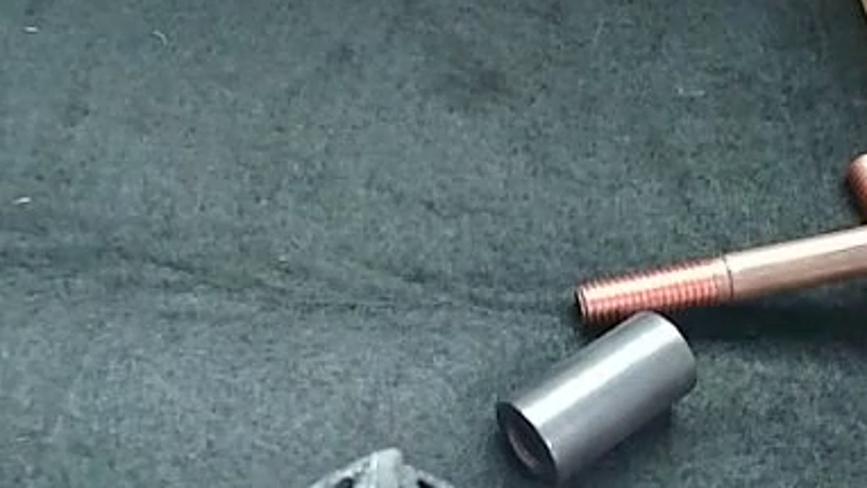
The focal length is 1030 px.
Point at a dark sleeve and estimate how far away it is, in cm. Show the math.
Location: (600, 402)
Opposite edges: (514, 455), (686, 340)
Size in the image = sqrt((686 - 514)**2 + (455 - 340)**2) = 207 px
Real size ~ 3.7 cm
Distance from the camera = focal length * real size / size in the image = 1030 * 3.7 / 207 = 18.4 cm
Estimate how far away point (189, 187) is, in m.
0.199
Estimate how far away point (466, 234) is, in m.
0.203
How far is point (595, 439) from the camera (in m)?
0.176
